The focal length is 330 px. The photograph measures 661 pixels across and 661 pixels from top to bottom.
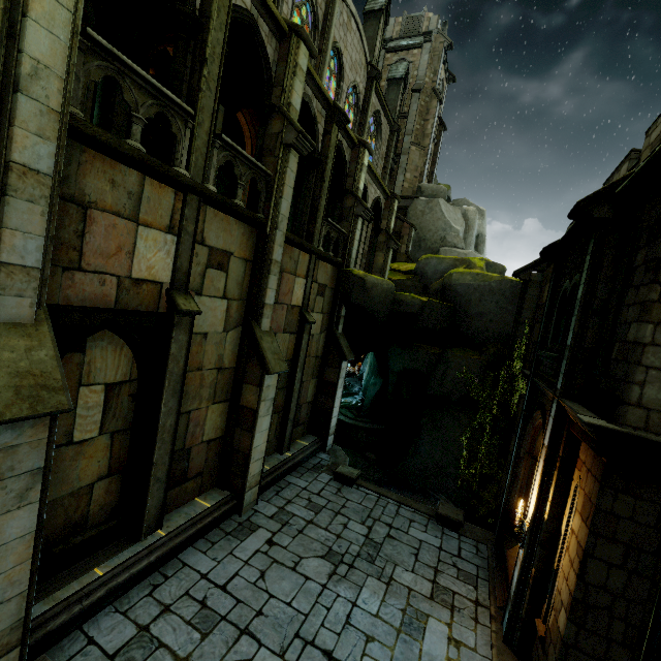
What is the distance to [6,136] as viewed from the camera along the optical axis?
14.0 feet

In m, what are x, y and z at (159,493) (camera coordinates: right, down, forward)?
(-4.06, 3.86, 7.85)

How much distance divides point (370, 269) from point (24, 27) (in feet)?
58.5

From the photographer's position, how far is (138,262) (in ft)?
21.8

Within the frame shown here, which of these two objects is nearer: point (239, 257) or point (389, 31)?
point (239, 257)

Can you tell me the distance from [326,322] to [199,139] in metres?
9.26

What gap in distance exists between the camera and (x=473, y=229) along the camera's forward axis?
30.7 metres

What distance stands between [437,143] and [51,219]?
119ft

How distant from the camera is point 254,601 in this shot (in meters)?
7.22

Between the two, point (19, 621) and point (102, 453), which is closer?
point (19, 621)

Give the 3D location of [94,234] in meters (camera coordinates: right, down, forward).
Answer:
(-4.16, -1.68, 5.82)

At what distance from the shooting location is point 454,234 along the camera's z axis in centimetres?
2656

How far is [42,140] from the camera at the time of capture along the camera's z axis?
455cm

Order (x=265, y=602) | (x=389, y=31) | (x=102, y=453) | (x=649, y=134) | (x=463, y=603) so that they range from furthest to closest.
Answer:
(x=389, y=31)
(x=649, y=134)
(x=463, y=603)
(x=265, y=602)
(x=102, y=453)

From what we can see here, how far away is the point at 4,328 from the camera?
452cm

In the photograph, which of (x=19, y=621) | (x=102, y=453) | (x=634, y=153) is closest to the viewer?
(x=19, y=621)

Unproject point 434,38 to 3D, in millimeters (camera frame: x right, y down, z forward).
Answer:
(9186, -25822, 29250)

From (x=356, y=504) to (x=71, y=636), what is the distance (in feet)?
26.2

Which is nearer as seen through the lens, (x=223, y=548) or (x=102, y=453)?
(x=102, y=453)

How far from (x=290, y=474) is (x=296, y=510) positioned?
225 cm

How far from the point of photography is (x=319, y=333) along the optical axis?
1481 cm

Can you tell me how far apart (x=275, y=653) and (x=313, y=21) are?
890 inches

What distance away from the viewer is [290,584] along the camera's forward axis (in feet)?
25.7
